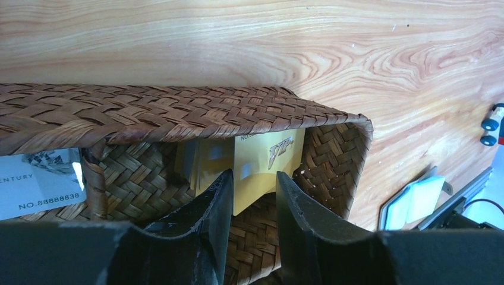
**Cutting the photo along a vertical line between the gold card located at (268, 151) and the white card located at (41, 176), which half, right or left, would the gold card located at (268, 151) end up in?**
right

**Is it false that the white card located at (41, 176) sits left of the photo's centre?**
no

